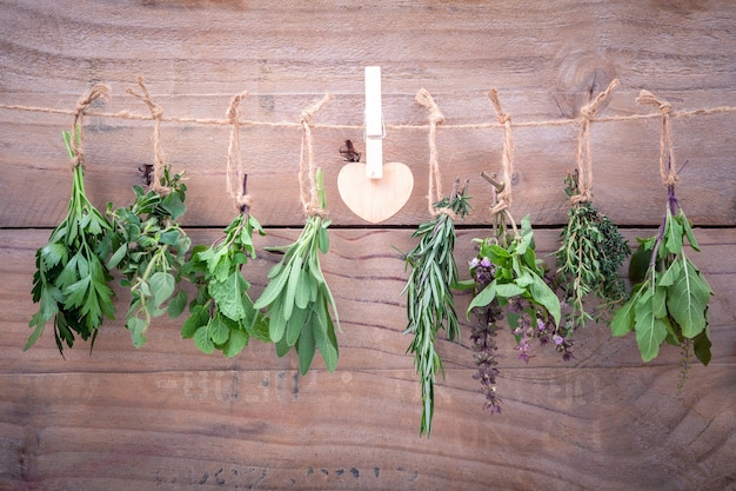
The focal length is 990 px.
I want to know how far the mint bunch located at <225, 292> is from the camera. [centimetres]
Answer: about 62.4 cm
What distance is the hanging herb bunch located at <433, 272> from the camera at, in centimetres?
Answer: about 63.1 cm
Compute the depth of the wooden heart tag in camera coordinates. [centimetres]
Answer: about 64.2 cm
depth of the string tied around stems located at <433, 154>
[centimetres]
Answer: about 64.6 cm
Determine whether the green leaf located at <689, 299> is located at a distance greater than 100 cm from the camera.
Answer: no
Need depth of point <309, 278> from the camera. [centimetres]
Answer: about 62.7 cm
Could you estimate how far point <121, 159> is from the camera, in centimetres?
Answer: about 69.2 cm
